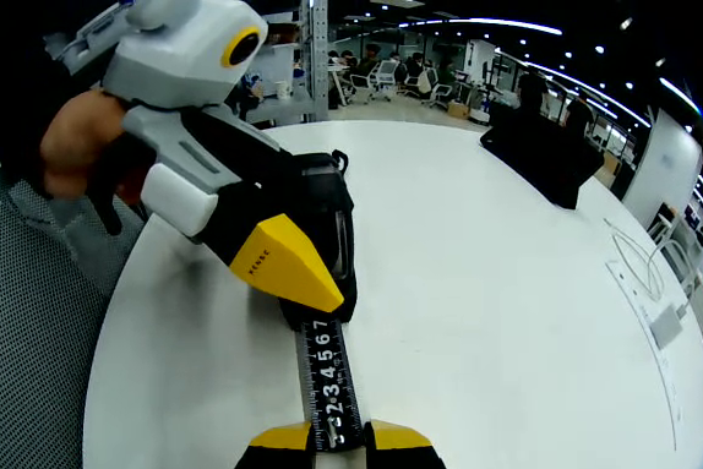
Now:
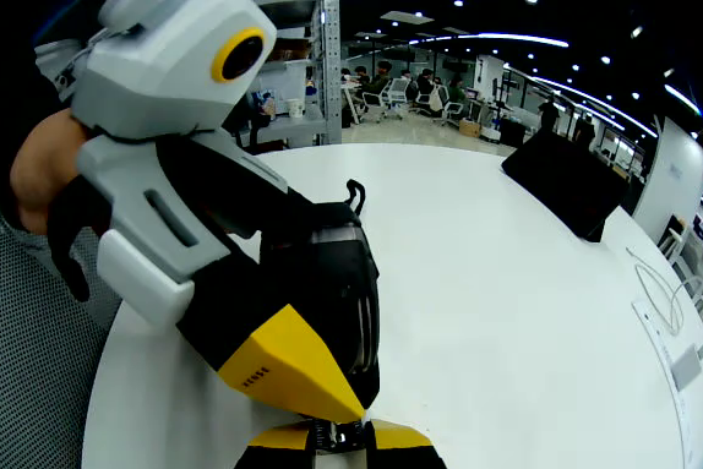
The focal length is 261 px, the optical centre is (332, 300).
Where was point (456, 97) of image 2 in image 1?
[445, 79]
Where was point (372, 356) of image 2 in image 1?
[349, 268]
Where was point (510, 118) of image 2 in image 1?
[499, 101]
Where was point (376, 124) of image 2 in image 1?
[364, 105]
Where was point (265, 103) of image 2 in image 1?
[253, 86]
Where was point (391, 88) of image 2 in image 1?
[379, 70]
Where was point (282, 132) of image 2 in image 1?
[270, 113]
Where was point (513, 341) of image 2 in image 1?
[483, 278]
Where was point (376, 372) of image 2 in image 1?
[353, 287]
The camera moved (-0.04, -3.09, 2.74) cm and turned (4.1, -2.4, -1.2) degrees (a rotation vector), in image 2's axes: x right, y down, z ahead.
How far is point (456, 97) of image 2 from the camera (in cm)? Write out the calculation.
Same point in image 1: (445, 79)
Lens distortion: too large to triangulate
Depth ≈ 339.6 cm
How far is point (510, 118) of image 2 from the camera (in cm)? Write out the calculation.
Same point in image 1: (499, 101)
Lens distortion: too large to triangulate
Depth ≈ 311.2 cm
